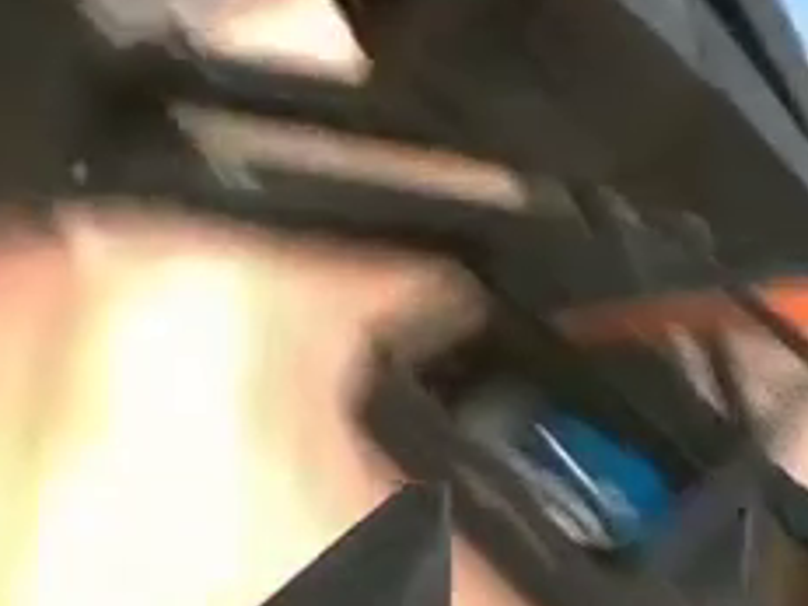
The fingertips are 19.1 centimetres off the tabletop.
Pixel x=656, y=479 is 3.1 centimetres above the tabletop.
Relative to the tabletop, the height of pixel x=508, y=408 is 2.5 centimetres.
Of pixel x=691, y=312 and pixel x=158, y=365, pixel x=158, y=365 is lower.
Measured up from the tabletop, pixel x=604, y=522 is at 2.6 centimetres.
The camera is 28.1 centimetres above the tabletop.
